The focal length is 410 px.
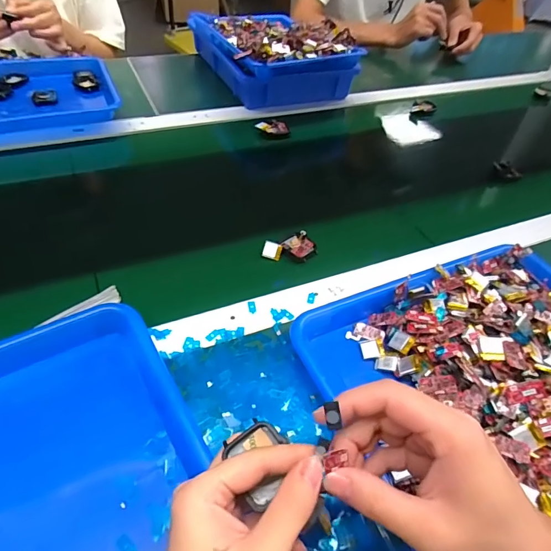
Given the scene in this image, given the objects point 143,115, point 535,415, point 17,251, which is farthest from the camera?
point 17,251

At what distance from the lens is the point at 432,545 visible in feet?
0.662

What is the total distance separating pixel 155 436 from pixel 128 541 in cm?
7.4

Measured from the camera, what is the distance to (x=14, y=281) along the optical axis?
1.741m

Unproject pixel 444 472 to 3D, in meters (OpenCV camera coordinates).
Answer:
(0.087, 0.101, 0.209)

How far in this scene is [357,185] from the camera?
1207 millimetres

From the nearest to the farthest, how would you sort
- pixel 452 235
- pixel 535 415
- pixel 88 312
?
pixel 535 415, pixel 88 312, pixel 452 235

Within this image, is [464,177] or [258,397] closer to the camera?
[258,397]

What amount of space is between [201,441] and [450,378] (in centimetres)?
21.7

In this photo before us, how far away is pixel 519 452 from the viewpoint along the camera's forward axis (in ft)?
1.002

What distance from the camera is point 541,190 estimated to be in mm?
1091

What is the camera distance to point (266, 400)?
0.362m

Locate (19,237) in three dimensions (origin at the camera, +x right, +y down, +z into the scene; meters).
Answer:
(-1.053, -0.158, 1.666)

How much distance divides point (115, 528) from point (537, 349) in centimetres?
37.8

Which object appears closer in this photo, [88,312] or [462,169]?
[88,312]

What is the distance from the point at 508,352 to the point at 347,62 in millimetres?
594

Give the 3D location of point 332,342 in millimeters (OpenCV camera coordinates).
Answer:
(57, 68, 410)

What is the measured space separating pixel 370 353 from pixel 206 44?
0.716 meters

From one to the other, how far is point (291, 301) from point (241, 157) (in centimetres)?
48.4

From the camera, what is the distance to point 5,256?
1698 mm

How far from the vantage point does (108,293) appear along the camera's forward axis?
1.373 ft

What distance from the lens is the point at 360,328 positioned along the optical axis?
0.415 meters

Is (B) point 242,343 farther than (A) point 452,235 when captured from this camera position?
No
